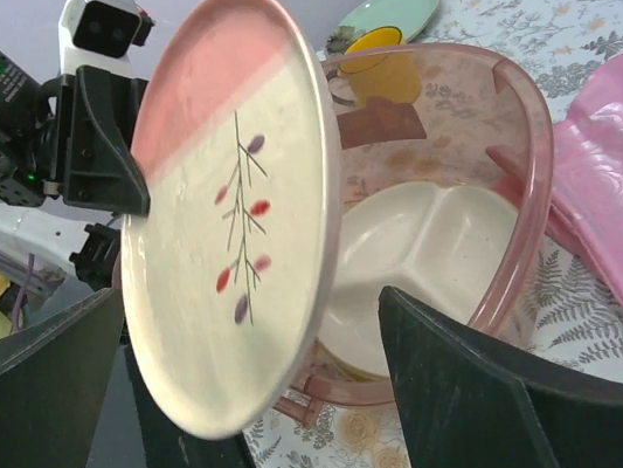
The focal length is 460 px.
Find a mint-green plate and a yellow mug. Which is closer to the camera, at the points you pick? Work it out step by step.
Mint-green plate: pixel (408, 5), depth ≈ 76.3 cm
Yellow mug: pixel (387, 75), depth ≈ 46.4 cm
Compare the depths: 46.4 < 76.3
Answer: yellow mug
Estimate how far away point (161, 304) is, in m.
0.263
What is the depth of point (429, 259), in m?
0.411
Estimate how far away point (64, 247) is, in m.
0.600
